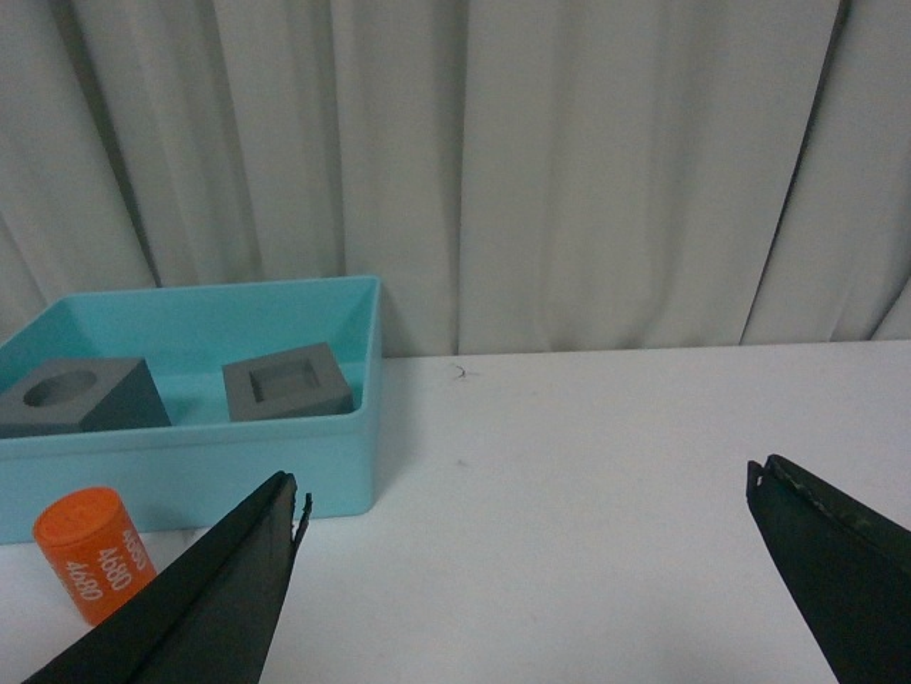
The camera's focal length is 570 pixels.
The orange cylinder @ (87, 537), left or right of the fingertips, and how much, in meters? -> 0.222 to the left
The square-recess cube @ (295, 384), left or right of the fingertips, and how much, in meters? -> 0.141 to the left
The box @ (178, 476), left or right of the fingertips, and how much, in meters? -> 0.205 to the left
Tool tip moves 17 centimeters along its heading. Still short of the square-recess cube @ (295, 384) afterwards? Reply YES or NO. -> YES
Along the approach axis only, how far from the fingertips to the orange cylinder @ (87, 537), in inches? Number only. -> 5.9
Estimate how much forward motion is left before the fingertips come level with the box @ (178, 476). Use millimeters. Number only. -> 222
